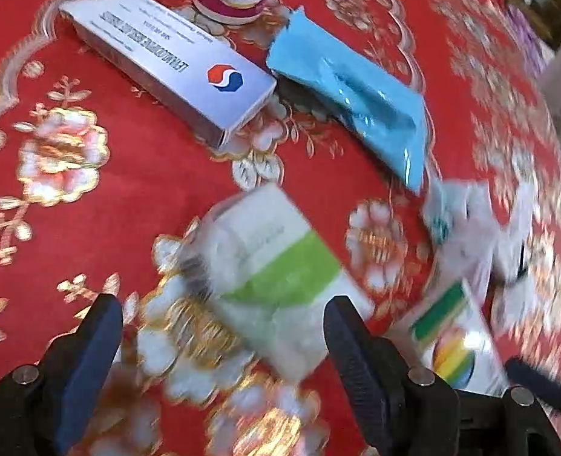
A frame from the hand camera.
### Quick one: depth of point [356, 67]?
21.0 centimeters

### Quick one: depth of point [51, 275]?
13.9 centimeters

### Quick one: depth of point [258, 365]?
16.2 centimeters

